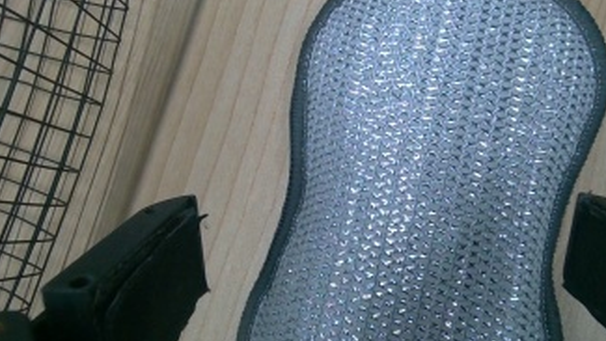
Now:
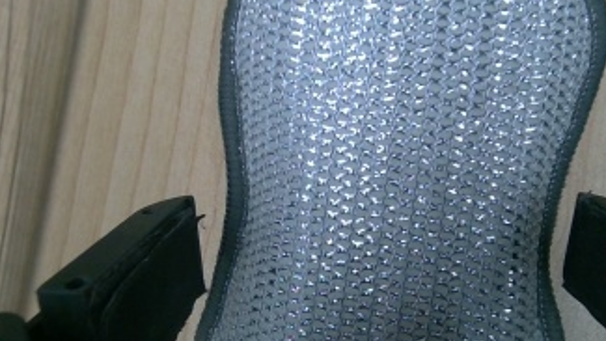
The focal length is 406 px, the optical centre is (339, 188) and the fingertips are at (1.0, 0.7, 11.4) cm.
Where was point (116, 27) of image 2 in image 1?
[213, 49]
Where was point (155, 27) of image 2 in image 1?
[244, 51]
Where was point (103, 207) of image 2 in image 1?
[183, 189]
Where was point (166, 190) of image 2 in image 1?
[236, 181]
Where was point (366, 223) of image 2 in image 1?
[400, 215]
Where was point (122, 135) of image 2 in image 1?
[206, 133]
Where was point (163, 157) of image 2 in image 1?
[237, 153]
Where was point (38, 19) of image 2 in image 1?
[154, 39]
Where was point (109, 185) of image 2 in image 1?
[190, 172]
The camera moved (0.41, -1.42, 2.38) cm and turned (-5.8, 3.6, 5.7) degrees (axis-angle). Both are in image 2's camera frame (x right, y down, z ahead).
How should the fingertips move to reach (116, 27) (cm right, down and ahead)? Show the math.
Same point in image 1: (213, 49)
Lens distortion: small
Corrected for the turn = (213, 49) rotated by (5.8, -3.6, -5.7) degrees = (162, 13)
Shift in x = 162 - 116 = 46 px
Pixels from centre = 162 - 339 = -177 px
Depth = (focal length · move right - pixels from centre · move ahead) / shift = (406 · 0.41 - (-177) · 2.38) / 46 = (166.46 - (-421.26)) / 46 = 587.72 / 46 = 12.8 cm
Right of the camera = (x - centre x) · depth / focal length = (116 - 339) · 12.8 / 406 = -7.0 cm
Down from the camera = (y - centre y) · depth / focal length = (27 - 188) · 12.8 / 406 = -5.1 cm
Offset = (right, down, depth) - fingertips = (-7.0, -5.1, 12.8) - (1.0, 0.7, 11.4) = (-8.0, -5.8, 1.4) cm
Between the fingers? no
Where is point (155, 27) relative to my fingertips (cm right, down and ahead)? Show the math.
Same point in image 1: (244, 51)
Lens distortion: small
Corrected for the turn = (244, 51) rotated by (5.8, -3.6, -5.7) degrees = (196, 13)
Shift in x = 196 - 155 = 41 px
Pixels from centre = 196 - 339 = -143 px
Depth = (focal length · move right - pixels from centre · move ahead) / shift = (406 · 0.41 - (-143) · 2.38) / 41 = (166.46 - (-340.34)) / 41 = 506.8 / 41 = 12.4 cm
Right of the camera = (x - centre x) · depth / focal length = (155 - 339) · 12.4 / 406 = -5.6 cm
Down from the camera = (y - centre y) · depth / focal length = (27 - 188) · 12.4 / 406 = -4.9 cm
Offset = (right, down, depth) - fingertips = (-5.6, -4.9, 12.4) - (1.0, 0.7, 11.4) = (-6.6, -5.6, 1.0) cm
Between the fingers? no
